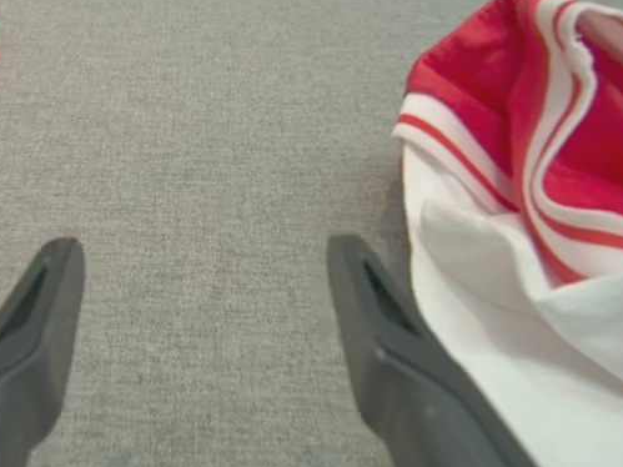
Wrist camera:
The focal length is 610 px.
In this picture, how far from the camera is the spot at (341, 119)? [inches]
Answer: It's about 9.5 in away.
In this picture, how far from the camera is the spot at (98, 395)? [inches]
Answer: It's about 6.0 in away.
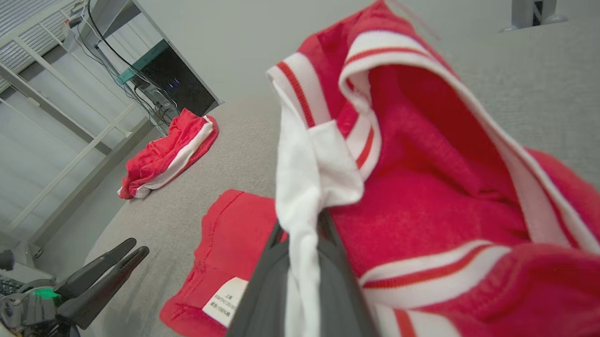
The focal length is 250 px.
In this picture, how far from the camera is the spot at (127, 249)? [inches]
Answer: It's about 10.5 in away.
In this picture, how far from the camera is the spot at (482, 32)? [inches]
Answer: It's about 19.6 in away.
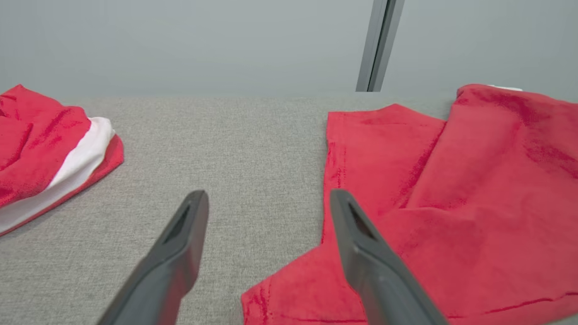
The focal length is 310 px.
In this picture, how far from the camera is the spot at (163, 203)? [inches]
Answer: It's about 8.8 in away.
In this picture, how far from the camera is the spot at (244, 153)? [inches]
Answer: It's about 11.1 in away.
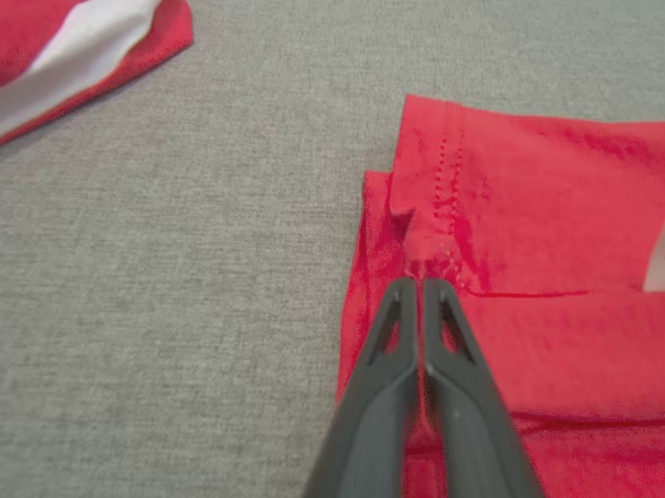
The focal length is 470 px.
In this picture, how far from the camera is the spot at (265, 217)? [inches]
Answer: It's about 5.8 in away.
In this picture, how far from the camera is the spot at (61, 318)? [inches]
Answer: It's about 5.3 in away.
